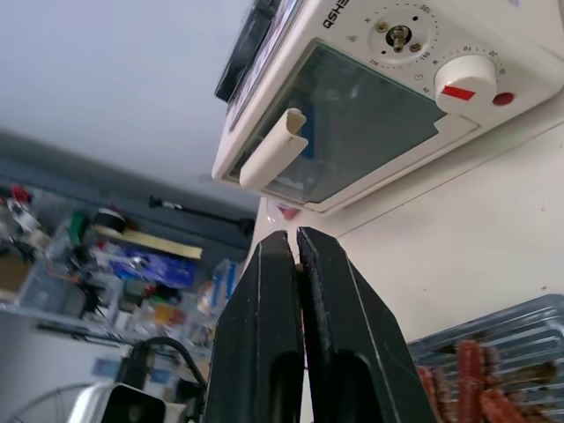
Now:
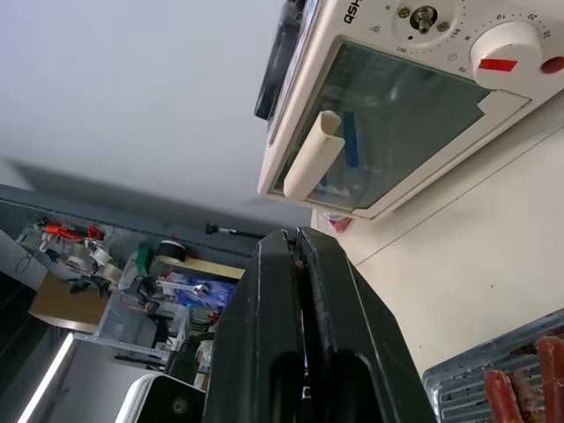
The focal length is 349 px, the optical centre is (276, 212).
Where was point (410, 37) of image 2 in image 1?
[383, 52]
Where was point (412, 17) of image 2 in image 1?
[388, 33]
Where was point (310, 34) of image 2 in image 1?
[286, 30]
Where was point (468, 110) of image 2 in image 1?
[424, 126]
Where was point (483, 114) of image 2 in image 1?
[437, 132]
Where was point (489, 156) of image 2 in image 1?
[436, 169]
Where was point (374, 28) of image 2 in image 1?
[351, 38]
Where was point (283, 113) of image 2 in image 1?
[248, 102]
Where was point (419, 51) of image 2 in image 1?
[390, 66]
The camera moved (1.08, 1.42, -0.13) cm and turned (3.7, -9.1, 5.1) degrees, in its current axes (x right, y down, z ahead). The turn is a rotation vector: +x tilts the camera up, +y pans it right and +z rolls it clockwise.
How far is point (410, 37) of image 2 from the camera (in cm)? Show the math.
Match in image 1: (383, 52)
Lens distortion: small
Without the rotation = (383, 52) rotated by (-3.7, 9.1, -5.1) degrees = (428, 58)
Parallax in y = 58 − 37 = 21 px
Pixels from centre = 58 − 212 = -154 px
Depth = (focal length × move down − pixels from centre × move ahead) / parallax = (349 × 1.42 − (-154) × (-0.13)) / 21 = (495.58 − 20.02) / 21 = 475.56 / 21 = 22.6 cm
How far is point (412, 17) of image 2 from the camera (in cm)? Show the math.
Match in image 1: (388, 33)
Lens distortion: small
Without the rotation = (388, 33) rotated by (-3.7, 9.1, -5.1) degrees = (432, 39)
Parallax in y = 39 − 17 = 22 px
Pixels from centre = 39 − 212 = -173 px
Depth = (focal length × move down − pixels from centre × move ahead) / parallax = (349 × 1.42 − (-173) × (-0.13)) / 22 = (495.58 − 22.49) / 22 = 473.09 / 22 = 21.5 cm
